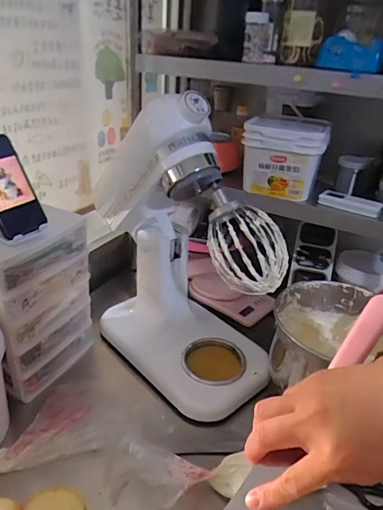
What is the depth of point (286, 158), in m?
0.820
